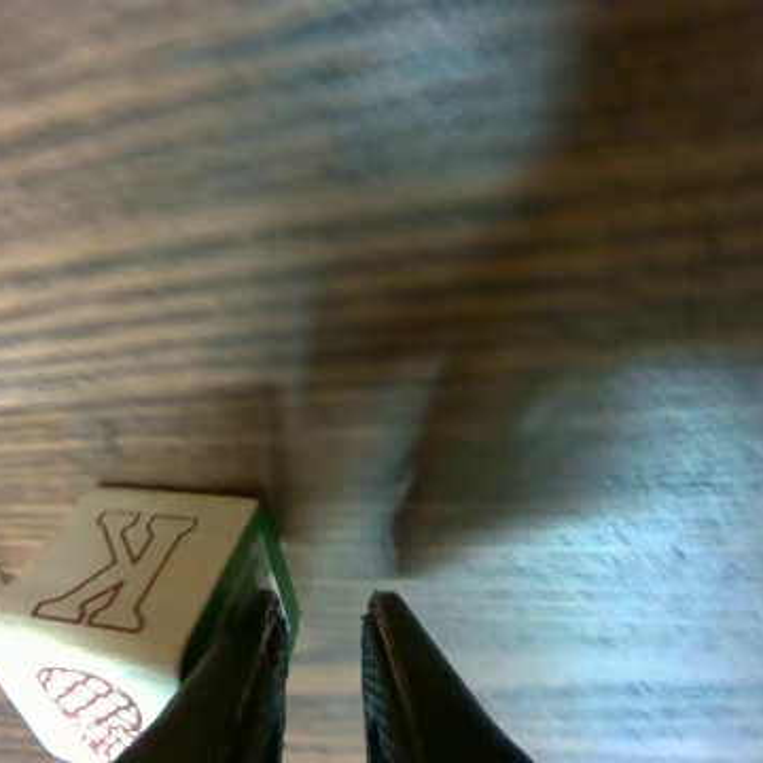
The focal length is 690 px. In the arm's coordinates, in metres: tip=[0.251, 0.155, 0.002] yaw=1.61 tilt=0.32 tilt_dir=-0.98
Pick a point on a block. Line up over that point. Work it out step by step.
Block: pixel (98, 632)
Spot straight below the gripper: (340, 566)
Error right in the picture ≈ -0.024 m
Error up in the picture ≈ 0.008 m (measured parallel to the ground, though from here the point appears below the landing spot)
Picture right, in the arm's axes = (cos(yaw), sin(yaw)) = (cos(1.61), sin(1.61)) = (-0.039, 0.999)
Picture up, in the arm's axes = (-sin(yaw), cos(yaw)) = (-0.999, -0.039)
Move = error right × picture right + error up × picture up = -0.024 × (-0.039, 0.999) + 0.008 × (-0.999, -0.039) = (-0.007, -0.024) m
New position = tip + move = (0.251, 0.155) + (-0.007, -0.024) = (0.244, 0.131) m
Distance to move = √((-0.007)² + (-0.024)²) = 0.025 m
Already lined up (within 0.02 m)? 0.025 ≥ 0.02, so no
